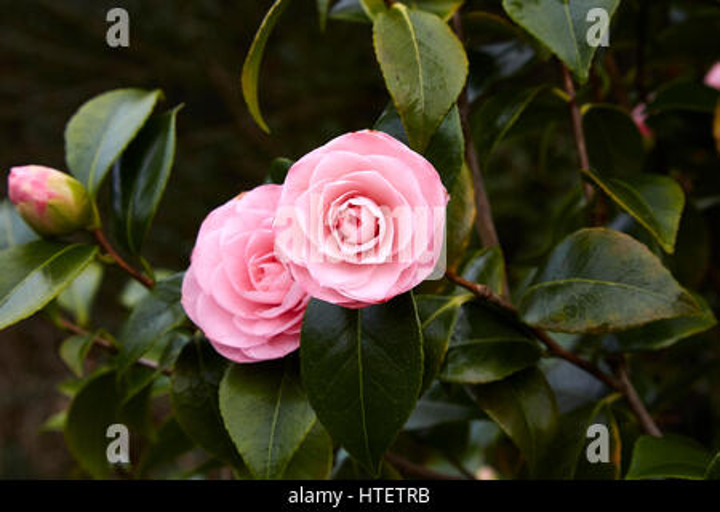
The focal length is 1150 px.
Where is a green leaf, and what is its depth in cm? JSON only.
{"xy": [362, 372], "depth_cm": 46.7}
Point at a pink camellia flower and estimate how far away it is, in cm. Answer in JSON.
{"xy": [244, 282], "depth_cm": 48.6}
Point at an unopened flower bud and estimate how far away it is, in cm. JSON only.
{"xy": [50, 200], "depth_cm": 54.1}
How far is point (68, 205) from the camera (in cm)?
54.8
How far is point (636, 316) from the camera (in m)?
0.474
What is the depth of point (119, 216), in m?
0.604
